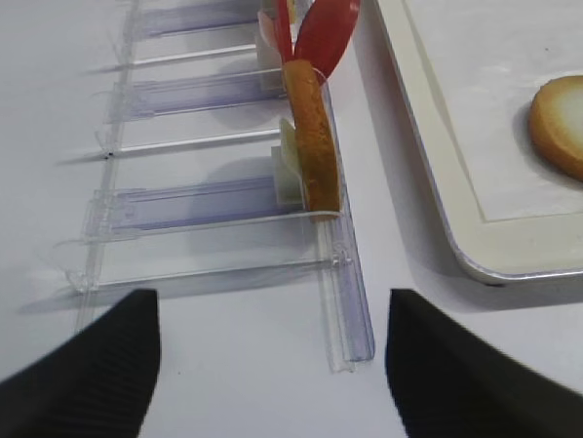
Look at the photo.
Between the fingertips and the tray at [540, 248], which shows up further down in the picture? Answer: the fingertips
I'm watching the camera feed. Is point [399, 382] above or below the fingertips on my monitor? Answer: below
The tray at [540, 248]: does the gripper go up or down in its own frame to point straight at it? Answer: down
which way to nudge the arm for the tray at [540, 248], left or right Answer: right
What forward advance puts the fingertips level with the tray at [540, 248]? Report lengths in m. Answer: 0.165 metres
